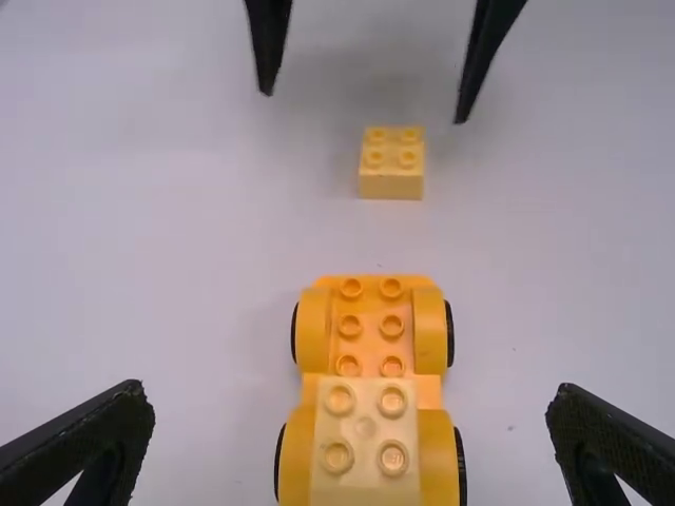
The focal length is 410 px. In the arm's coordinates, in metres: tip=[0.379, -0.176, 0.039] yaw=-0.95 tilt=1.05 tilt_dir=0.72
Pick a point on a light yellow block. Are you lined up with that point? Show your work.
Light yellow block: at (365, 430)
Going straight down, the gripper lands at: (368, 434)
Offset right in the picture ≈ -0.001 m
Offset up in the picture ≈ 0.001 m
Picture right, in the arm's axes = (cos(yaw), sin(yaw)) = (cos(-0.95), sin(-0.95)) = (0.582, -0.813)
Picture up, in the arm's axes = (-sin(yaw), cos(yaw)) = (0.813, 0.582)
Move = offset right × picture right + offset up × picture up = -0.001 × (0.582, -0.813) + 0.001 × (0.813, 0.582) = (0.000, 0.001) m
Goal = tip + move = (0.379, -0.176) + (0.000, 0.001) = (0.379, -0.175) m
Length of the move = √(0.000² + 0.001²) = 0.001 m
Lined up (within 0.02 m)? 0.001 < 0.02, so yes
